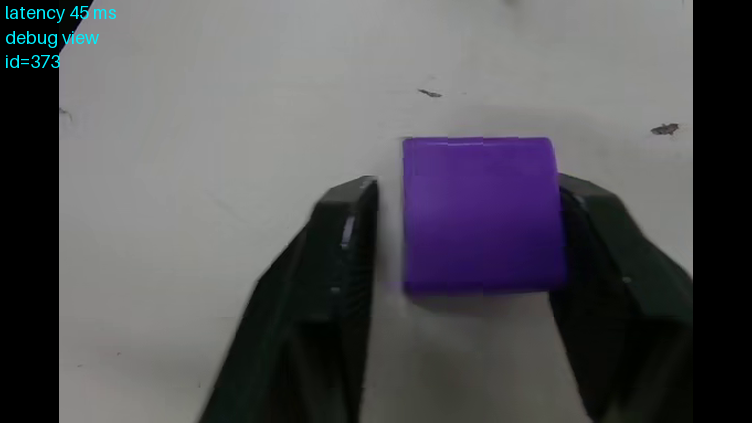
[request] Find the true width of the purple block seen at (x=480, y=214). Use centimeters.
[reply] about 2.9 centimetres
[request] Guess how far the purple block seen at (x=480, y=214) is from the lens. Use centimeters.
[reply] about 8.1 centimetres
